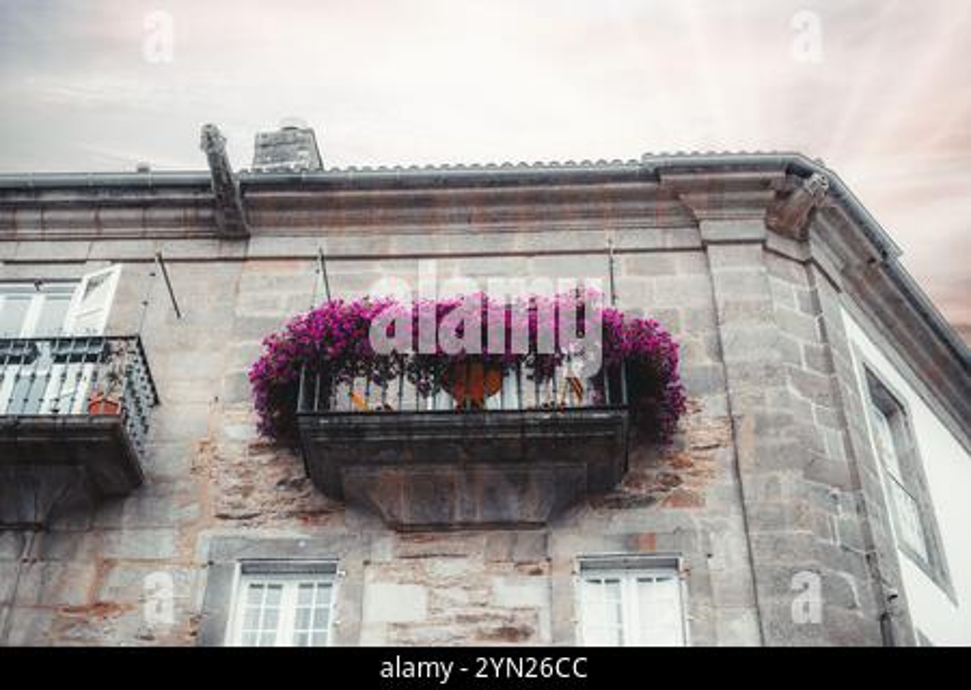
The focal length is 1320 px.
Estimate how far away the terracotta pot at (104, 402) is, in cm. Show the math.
Endpoints: (88, 404), (120, 404)
Physical size ≈ 24.2 cm
Size in pixels = 120 - 88 = 32 px
Distance from the camera = focal length × physical size / size in pixels = 1320 × 24.2 / 32 = 998.2 cm
